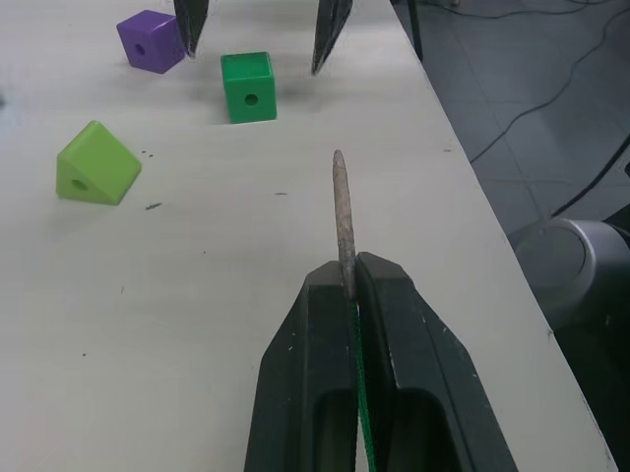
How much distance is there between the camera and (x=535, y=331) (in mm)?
145

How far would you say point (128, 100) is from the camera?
0.245 meters

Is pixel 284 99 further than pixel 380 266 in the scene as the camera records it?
Yes

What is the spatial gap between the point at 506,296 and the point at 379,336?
110mm

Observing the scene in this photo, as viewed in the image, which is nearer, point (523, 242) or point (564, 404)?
point (564, 404)

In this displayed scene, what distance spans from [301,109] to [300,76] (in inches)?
1.56

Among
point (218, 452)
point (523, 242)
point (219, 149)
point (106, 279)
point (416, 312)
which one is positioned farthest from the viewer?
point (523, 242)

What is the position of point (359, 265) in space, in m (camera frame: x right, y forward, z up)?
(0.010, 0.091, -0.007)

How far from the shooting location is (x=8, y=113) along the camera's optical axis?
0.776 ft

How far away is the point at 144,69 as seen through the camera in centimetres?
26.9

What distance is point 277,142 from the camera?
8.61 inches

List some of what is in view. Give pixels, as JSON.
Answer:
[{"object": "lace", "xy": [341, 212]}]

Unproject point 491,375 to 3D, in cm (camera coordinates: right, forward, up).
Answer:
(6.2, 13.5, -5.0)

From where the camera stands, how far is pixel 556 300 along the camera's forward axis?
1.015 ft

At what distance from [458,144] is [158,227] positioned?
0.167 m

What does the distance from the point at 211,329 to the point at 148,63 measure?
0.208 m

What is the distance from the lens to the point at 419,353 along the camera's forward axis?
0.211 feet

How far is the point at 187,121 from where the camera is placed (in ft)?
0.760
